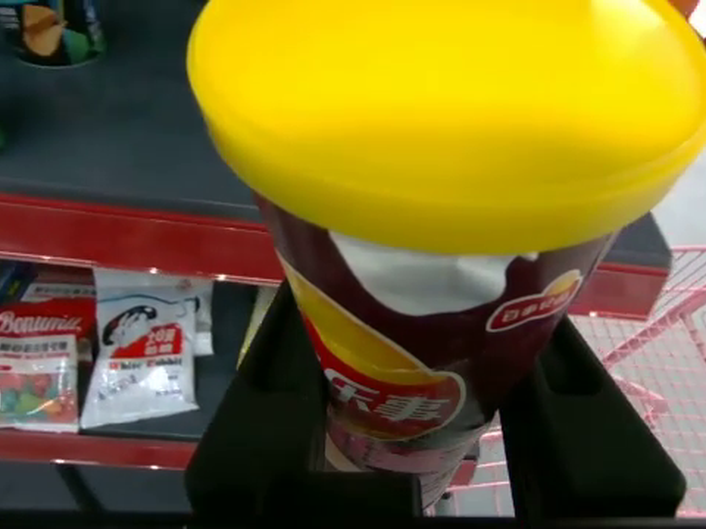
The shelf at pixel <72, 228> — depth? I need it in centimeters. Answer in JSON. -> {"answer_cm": 29.4}
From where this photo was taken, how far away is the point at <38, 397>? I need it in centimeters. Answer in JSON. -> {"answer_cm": 61.9}
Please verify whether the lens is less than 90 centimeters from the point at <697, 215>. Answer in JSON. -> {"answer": false}
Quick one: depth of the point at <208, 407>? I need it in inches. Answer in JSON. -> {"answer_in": 25.3}
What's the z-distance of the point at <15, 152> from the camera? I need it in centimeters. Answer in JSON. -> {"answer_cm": 30.7}
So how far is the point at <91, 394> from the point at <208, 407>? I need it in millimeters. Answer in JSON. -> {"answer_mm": 145}
